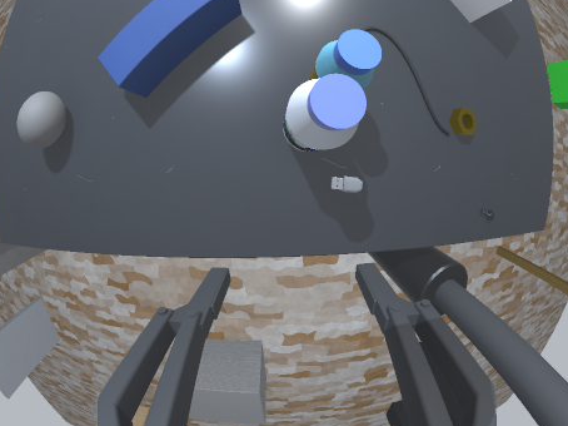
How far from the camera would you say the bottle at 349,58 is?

about 4.8 inches

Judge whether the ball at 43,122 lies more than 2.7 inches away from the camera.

yes

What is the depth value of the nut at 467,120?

about 8.8 inches

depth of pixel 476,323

about 7.1 inches

